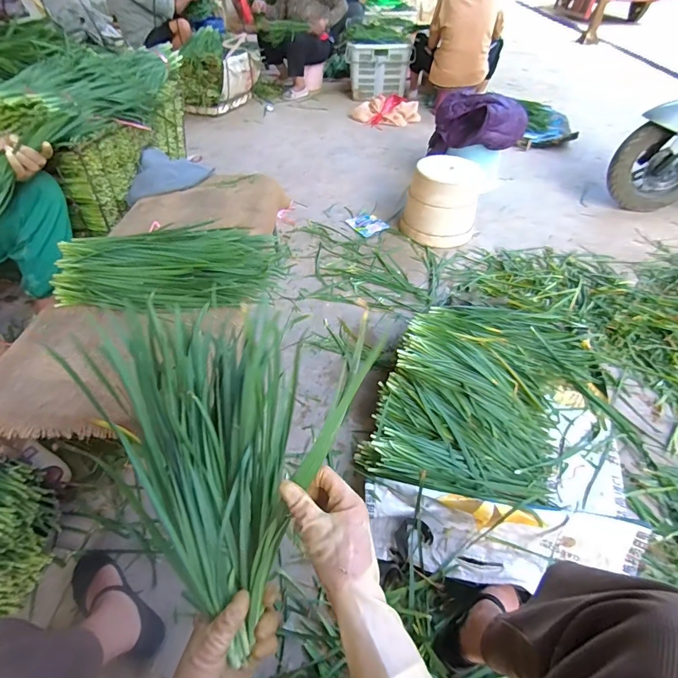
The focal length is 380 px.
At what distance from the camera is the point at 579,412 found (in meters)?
0.970

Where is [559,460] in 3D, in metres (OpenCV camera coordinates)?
(0.512, 0.282, 0.893)

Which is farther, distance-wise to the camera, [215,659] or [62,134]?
[62,134]

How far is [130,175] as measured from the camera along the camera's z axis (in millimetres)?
1111

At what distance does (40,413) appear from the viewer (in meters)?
0.587

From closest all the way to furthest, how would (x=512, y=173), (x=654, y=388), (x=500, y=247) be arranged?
(x=654, y=388)
(x=500, y=247)
(x=512, y=173)

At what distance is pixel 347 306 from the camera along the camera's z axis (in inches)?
50.23

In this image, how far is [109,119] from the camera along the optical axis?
98.4cm

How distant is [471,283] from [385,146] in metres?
1.342

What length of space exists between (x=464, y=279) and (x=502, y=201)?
0.641 m

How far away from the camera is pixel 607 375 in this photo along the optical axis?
106.2 cm

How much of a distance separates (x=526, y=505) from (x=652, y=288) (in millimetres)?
1035

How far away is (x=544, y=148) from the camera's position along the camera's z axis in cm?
214.5

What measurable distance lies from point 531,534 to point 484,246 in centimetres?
108.5

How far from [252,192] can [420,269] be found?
652 mm

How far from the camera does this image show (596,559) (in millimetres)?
727

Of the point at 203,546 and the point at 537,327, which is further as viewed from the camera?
the point at 537,327

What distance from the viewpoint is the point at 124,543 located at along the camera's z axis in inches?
31.03

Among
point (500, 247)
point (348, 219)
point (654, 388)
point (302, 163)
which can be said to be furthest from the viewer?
point (302, 163)

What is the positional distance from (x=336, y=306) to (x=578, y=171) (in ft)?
5.077

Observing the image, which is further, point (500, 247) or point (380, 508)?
point (500, 247)

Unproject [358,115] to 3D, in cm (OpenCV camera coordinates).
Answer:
(12.9, -147.8, 255.1)

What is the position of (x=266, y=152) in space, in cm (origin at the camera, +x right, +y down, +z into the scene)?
(-41.5, -107.5, 221.7)
